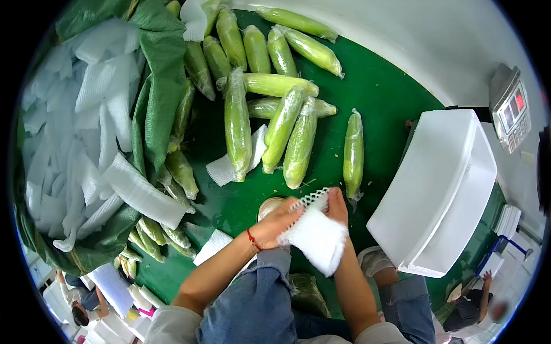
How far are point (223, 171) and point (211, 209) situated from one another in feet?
0.463

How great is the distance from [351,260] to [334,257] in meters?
0.164

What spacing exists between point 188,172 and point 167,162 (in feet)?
0.211

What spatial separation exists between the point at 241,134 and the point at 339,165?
0.901 feet

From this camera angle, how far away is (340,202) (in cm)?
35.4

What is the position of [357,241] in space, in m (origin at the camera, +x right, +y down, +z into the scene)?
(0.254, 0.234, 0.525)

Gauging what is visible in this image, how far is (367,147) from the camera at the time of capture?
0.457 meters

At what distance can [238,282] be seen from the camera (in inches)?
9.84

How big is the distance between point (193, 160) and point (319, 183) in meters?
0.370

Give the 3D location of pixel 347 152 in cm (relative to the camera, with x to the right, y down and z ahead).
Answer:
(16.8, -5.1, 42.9)

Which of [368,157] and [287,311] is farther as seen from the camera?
[368,157]

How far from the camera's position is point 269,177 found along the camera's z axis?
482mm

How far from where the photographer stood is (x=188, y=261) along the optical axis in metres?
0.600

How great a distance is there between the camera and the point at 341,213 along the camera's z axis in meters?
0.346

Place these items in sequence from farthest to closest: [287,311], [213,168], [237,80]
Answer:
1. [213,168]
2. [237,80]
3. [287,311]

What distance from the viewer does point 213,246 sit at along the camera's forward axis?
50.3 centimetres

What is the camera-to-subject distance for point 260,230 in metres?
0.329

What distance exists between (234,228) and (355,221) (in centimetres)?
38.3

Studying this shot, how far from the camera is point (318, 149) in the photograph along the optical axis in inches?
18.33

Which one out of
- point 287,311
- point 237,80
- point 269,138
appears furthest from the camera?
point 269,138

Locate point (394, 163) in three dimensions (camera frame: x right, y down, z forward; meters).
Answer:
(0.354, -0.027, 0.471)

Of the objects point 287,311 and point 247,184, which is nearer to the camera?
point 287,311
